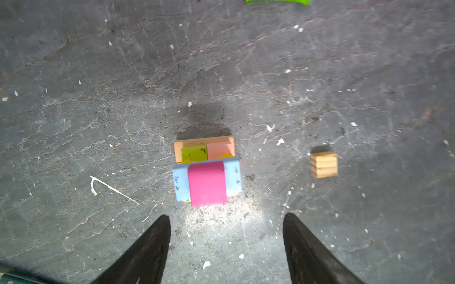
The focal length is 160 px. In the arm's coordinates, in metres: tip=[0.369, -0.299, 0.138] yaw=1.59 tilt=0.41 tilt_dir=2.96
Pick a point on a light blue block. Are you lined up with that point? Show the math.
Light blue block: at (231, 162)
Spot straight below the gripper: (221, 198)
Error right in the image ≈ 0.009 m
Error up in the image ≈ 0.024 m
Image right, in the arm's axes = (cos(yaw), sin(yaw)) = (cos(1.59), sin(1.59)) = (-0.019, 1.000)
Image up, in the arm's axes = (-sin(yaw), cos(yaw)) = (-1.000, -0.019)
Move = error right × image right + error up × image up = 0.009 × (-0.019, 1.000) + 0.024 × (-1.000, -0.019) = (-0.024, 0.009) m
Goal = tip + move = (0.369, -0.299) + (-0.024, 0.009) = (0.345, -0.290) m
Distance to move = √((-0.024)² + 0.009²) = 0.026 m
Lined up (within 0.02 m)? 0.026 ≥ 0.02, so no
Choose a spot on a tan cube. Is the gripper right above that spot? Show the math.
Tan cube: at (324, 160)
Spot straight below the gripper: (221, 198)
Error right in the image ≈ 0.145 m
Error up in the image ≈ 0.009 m
Image right, in the arm's axes = (cos(yaw), sin(yaw)) = (cos(1.59), sin(1.59)) = (-0.019, 1.000)
Image up, in the arm's axes = (-sin(yaw), cos(yaw)) = (-1.000, -0.019)
Move = error right × image right + error up × image up = 0.145 × (-0.019, 1.000) + 0.009 × (-1.000, -0.019) = (-0.012, 0.145) m
Goal = tip + move = (0.369, -0.299) + (-0.012, 0.145) = (0.357, -0.154) m
Distance to move = √((-0.012)² + 0.145²) = 0.145 m
Lined up (within 0.02 m)? 0.145 ≥ 0.02, so no
